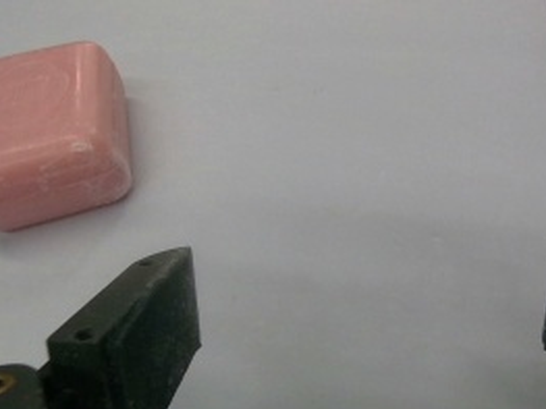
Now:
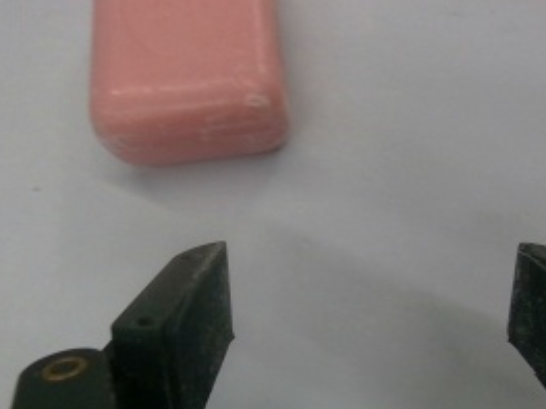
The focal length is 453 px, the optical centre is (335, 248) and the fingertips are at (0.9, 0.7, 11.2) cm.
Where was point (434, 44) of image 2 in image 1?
[259, 109]
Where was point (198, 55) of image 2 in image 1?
[36, 125]
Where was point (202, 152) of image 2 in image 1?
[49, 205]
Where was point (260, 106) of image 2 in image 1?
[84, 151]
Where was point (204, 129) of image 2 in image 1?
[41, 178]
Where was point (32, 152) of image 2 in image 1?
out of view
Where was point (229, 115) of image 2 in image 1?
[59, 161]
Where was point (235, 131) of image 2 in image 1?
[70, 178]
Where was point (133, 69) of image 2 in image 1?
out of view
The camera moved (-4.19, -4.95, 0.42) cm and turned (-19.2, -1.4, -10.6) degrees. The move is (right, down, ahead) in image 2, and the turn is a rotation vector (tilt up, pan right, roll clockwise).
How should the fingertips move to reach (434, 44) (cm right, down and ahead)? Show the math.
Match in image 1: (259, 109)
Lens distortion: small
With the camera's turn undone = (259, 109) rotated by (19.2, 1.4, 10.6) degrees = (305, -96)
Parallax in y = -96 - 44 = -140 px
Pixels from centre = -96 - 248 = -344 px
Depth = (focal length * move down - pixels from centre * move ahead) / parallax = (453 * (-4.95) - (-344) * 0.42) / (-140) = (-2242.35 - (-144.48)) / (-140) = -2097.87 / (-140) = 15.0 cm
Right of the camera = (x - centre x) * depth / focal length = (434 - 335) * 15.0 / 453 = 3.3 cm
Down from the camera = (y - centre y) * depth / focal length = (44 - 248) * 15.0 / 453 = -6.8 cm
From the fingertips = (right, down, depth) - fingertips = (3.3, -6.8, 15.0) - (0.9, 0.7, 11.2) = (2.4, -7.5, 3.8) cm
Between the fingers? no
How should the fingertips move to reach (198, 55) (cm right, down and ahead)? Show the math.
Match in image 1: (36, 125)
Lens distortion: small
With the camera's turn undone = (36, 125) rotated by (19.2, 1.4, 10.6) degrees = (44, -124)
Parallax in y = -124 - 55 = -179 px
Pixels from centre = -124 - 248 = -372 px
Depth = (focal length * move down - pixels from centre * move ahead) / parallax = (453 * (-4.95) - (-372) * 0.42) / (-179) = (-2242.35 - (-156.24)) / (-179) = -2086.11 / (-179) = 11.7 cm
Right of the camera = (x - centre x) * depth / focal length = (198 - 335) * 11.7 / 453 = -3.5 cm
Down from the camera = (y - centre y) * depth / focal length = (55 - 248) * 11.7 / 453 = -5.0 cm
From the fingertips = (right, down, depth) - fingertips = (-3.5, -5.0, 11.7) - (0.9, 0.7, 11.2) = (-4.4, -5.7, 0.5) cm
Between the fingers? no
